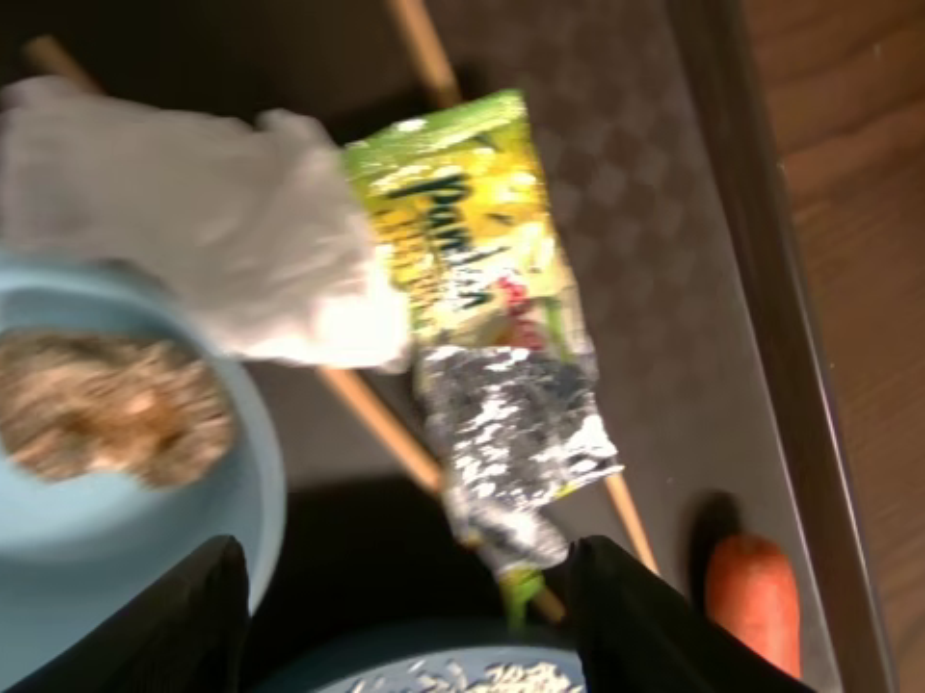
After turning the image 90 degrees clockwise, is the carrot at pixel x=752, y=601 above or below the chopsticks at pixel x=376, y=424? Return JSON. -> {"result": "below"}
Which way, rightward or leftward in the camera's view, must the carrot at pixel x=752, y=601 be slid to knock into the chopsticks at pixel x=376, y=424? Return JSON. -> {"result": "leftward"}
